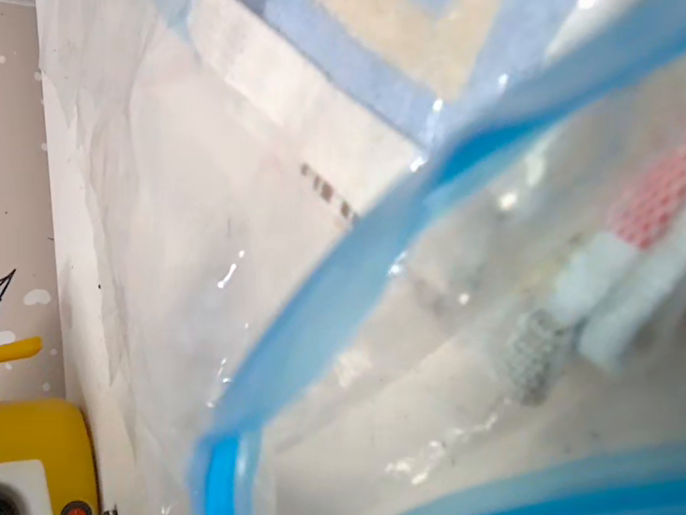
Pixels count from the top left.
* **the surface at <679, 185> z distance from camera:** 3 inches
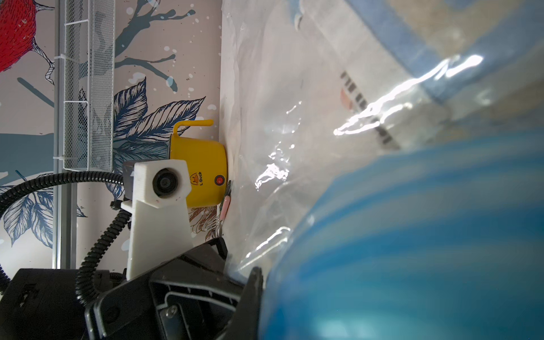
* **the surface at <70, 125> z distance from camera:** 18 inches
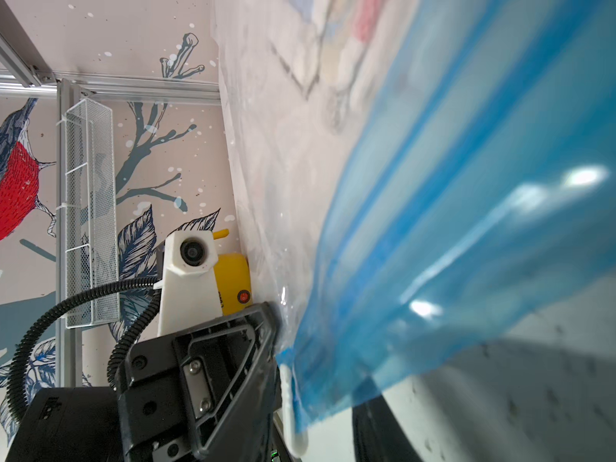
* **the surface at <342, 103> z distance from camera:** 4 inches
